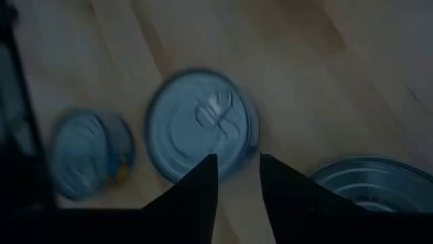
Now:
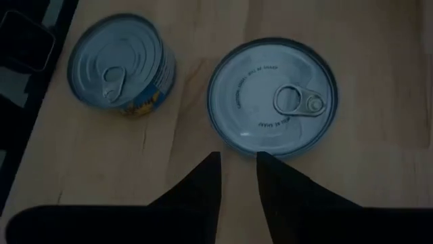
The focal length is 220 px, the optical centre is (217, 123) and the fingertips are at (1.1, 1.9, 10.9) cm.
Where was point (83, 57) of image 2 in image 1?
[57, 166]
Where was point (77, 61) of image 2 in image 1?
[55, 172]
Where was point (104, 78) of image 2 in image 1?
[79, 172]
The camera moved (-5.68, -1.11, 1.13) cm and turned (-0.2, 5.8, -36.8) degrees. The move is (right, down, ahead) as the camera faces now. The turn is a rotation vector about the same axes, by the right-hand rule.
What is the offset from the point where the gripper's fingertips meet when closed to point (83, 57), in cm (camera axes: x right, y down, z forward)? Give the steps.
Match in image 1: (57, 166)
Lens distortion: small
Corrected for the turn = (57, 166) rotated by (0.2, -5.8, 36.8) degrees = (28, 48)
Parallax in x = 28 − 83 = -55 px
Pixels from centre = 28 − 217 = -189 px
Depth = (focal length × move right − pixels from centre × move ahead) / parallax = (220 × (-5.68) − (-189) × 1.13) / (-55) = (-1249.6 − (-213.57)) / (-55) = -1036.03 / (-55) = 18.8 cm
Right of the camera ≈ -11.6 cm
Down from the camera ≈ -5.7 cm
From the fingertips = (right, down, depth) − fingertips = (-11.6, -5.7, 18.8) − (1.1, 1.9, 10.9) = (-12.7, -7.6, 7.9) cm
Between the fingers? no
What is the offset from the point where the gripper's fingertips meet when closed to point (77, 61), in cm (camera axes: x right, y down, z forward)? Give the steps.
Match in image 1: (55, 172)
Lens distortion: small
Corrected for the turn = (55, 172) rotated by (0.2, -5.8, 36.8) degrees = (22, 52)
Parallax in x = 22 − 77 = -55 px
Pixels from centre = 22 − 217 = -195 px
Depth = (focal length × move right − pixels from centre × move ahead) / parallax = (220 × (-5.68) − (-195) × 1.13) / (-55) = (-1249.6 − (-220.35)) / (-55) = -1029.25 / (-55) = 18.7 cm
Right of the camera ≈ -12.1 cm
Down from the camera ≈ -5.3 cm
From the fingertips = (right, down, depth) − fingertips = (-12.1, -5.3, 18.7) − (1.1, 1.9, 10.9) = (-13.2, -7.2, 7.8) cm
Between the fingers? no
